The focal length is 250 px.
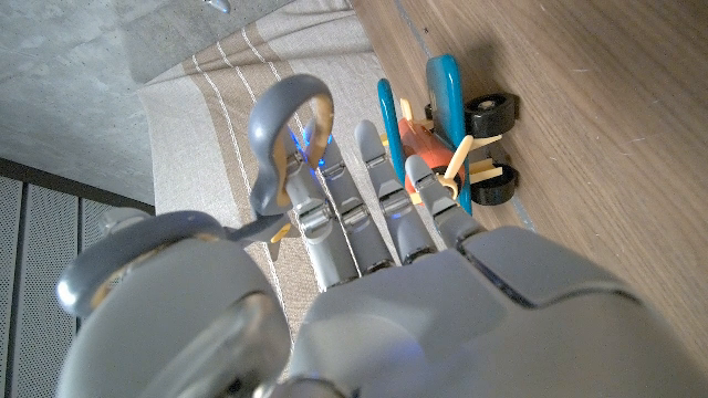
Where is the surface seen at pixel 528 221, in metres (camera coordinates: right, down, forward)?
(0.255, 0.022, 0.350)

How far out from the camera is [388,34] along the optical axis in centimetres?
62.0

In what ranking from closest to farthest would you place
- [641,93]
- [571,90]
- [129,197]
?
[641,93]
[571,90]
[129,197]

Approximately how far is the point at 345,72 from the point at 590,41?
2.261ft

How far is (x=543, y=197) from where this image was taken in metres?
0.30

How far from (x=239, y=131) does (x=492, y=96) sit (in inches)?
29.39

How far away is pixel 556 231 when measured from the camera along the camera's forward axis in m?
0.30

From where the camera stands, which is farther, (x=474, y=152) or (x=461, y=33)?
(x=474, y=152)

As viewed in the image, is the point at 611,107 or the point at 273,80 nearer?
the point at 611,107

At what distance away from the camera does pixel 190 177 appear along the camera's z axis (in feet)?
2.61

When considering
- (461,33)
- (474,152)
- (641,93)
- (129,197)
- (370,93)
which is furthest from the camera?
(129,197)

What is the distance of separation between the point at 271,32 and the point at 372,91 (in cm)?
45.0

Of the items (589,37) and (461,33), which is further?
(461,33)

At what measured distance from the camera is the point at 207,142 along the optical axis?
0.82 metres

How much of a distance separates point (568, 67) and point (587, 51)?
2.0 cm

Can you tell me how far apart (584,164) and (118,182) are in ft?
6.27

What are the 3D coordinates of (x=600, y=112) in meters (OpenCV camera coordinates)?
(0.211, -0.072, 0.207)

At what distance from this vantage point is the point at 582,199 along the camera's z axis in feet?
0.83

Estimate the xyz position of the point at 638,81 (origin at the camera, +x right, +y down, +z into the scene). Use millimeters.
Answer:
(207, -81, 176)

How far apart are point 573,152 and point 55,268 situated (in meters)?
1.76

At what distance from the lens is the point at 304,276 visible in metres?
0.64

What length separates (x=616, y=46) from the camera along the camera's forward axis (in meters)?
0.18

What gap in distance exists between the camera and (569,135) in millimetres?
242
